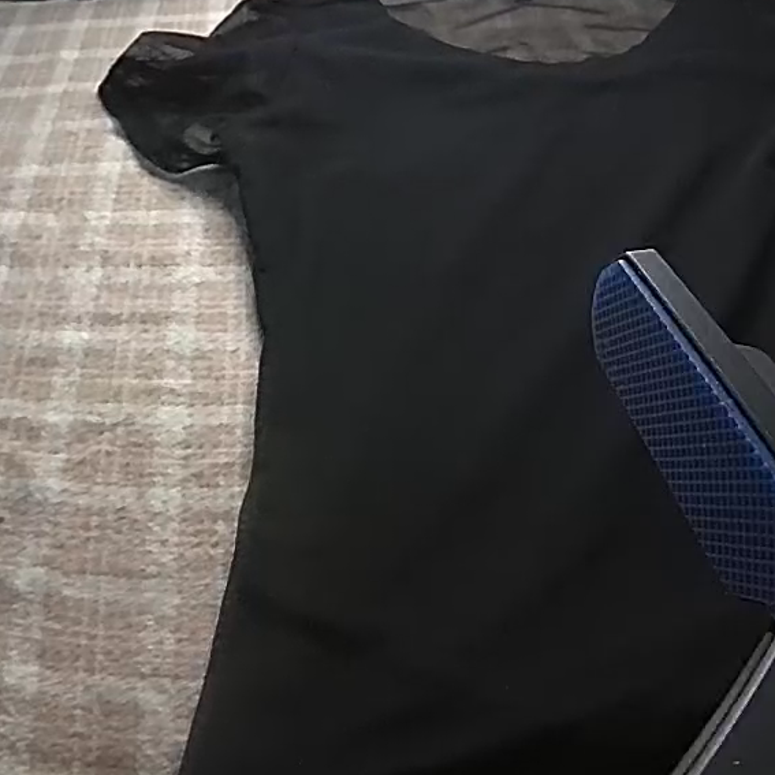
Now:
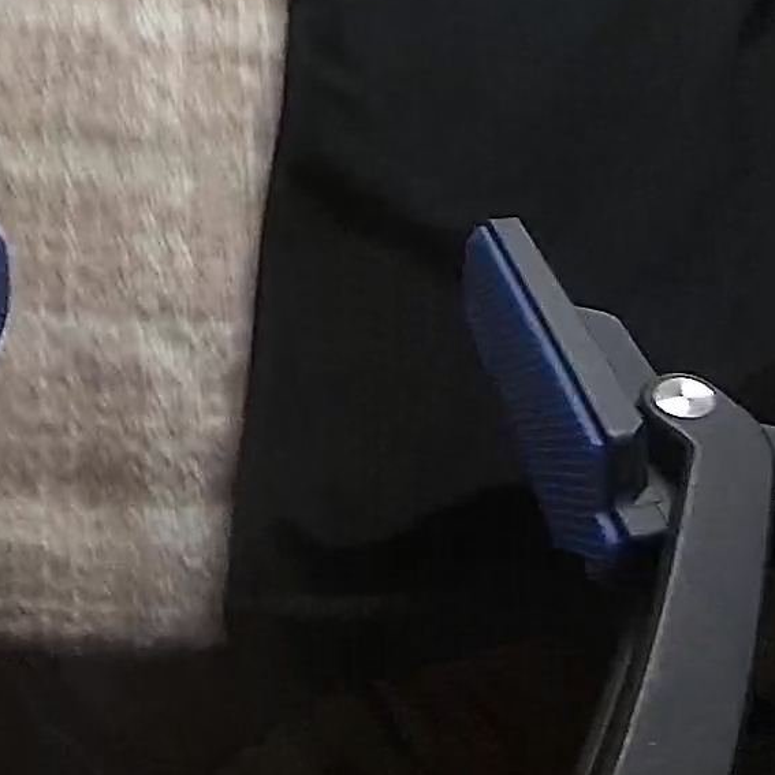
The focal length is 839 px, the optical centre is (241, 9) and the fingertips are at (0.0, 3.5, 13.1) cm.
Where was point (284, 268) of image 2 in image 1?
[229, 651]
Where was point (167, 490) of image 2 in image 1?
[148, 774]
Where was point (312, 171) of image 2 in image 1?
[249, 591]
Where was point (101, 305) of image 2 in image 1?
[116, 670]
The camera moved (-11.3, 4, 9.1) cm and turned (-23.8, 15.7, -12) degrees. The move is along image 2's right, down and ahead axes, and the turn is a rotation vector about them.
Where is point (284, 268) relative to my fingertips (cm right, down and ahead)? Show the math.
Same point in image 1: (229, 651)
Lens distortion: too large to triangulate
Estimated depth: about 17.1 cm
Right of the camera: about 0.9 cm
Down from the camera: about 5.5 cm
Offset = (right, down, depth) - fingertips = (0.9, 5.5, 17.1) - (0.0, 3.5, 13.1) = (0.9, 2.0, 4.0) cm
Between the fingers? no
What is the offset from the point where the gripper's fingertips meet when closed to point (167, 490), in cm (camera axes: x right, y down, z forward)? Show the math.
Same point in image 1: (148, 774)
Lens distortion: too large to triangulate
Estimated depth: about 14.3 cm
Right of the camera: about -1.4 cm
Down from the camera: about 9.3 cm
Offset = (right, down, depth) - fingertips = (-1.4, 9.3, 14.3) - (0.0, 3.5, 13.1) = (-1.4, 5.8, 1.2) cm
Between the fingers? no
